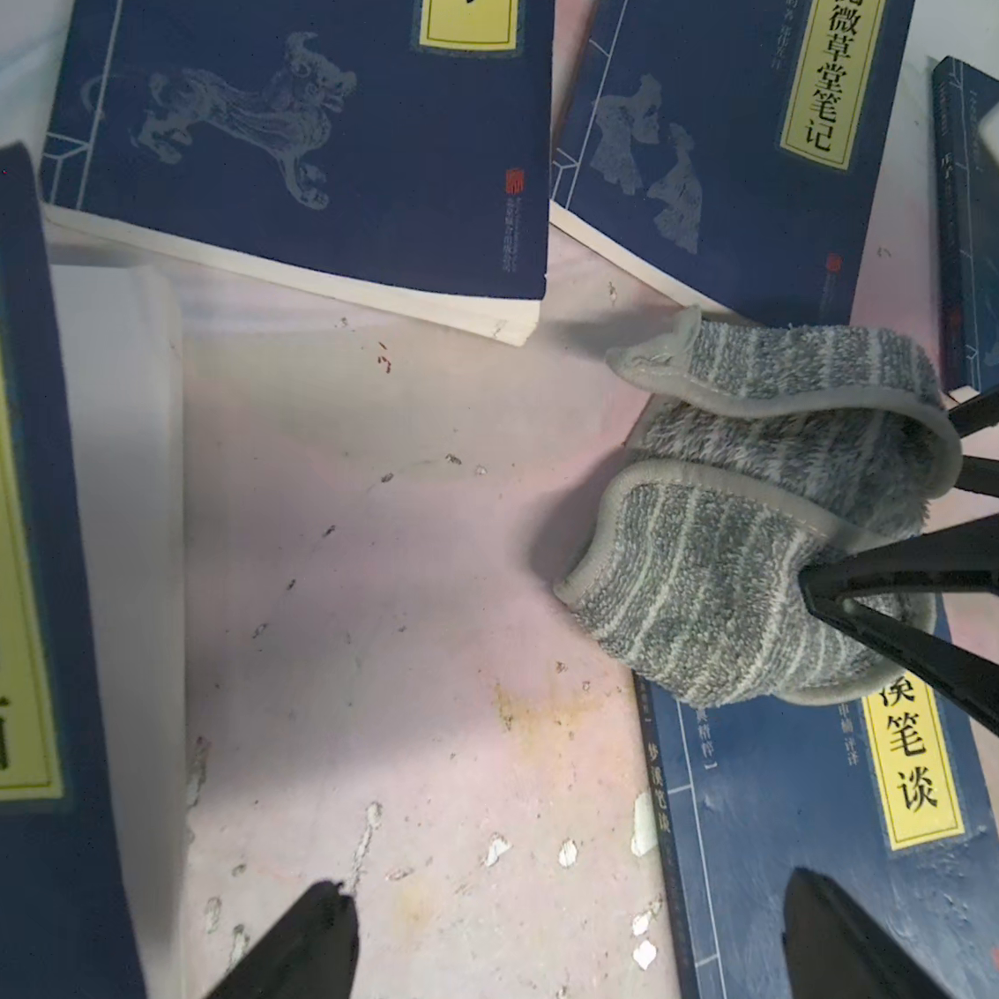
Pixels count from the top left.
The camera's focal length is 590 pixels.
### Tell me whether the jaws would still fall short of the grey striped cloth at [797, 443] once pushed 6 cm along their axis.
Yes.

### How far left/right must the TCP travel to sit in line with the grey striped cloth? Roughly is fine.
7 cm right.

### Teleop check: in the wrist view, should I jog up or down to line up with the grey striped cloth, and how far? Roughly is fine.
4 cm up.

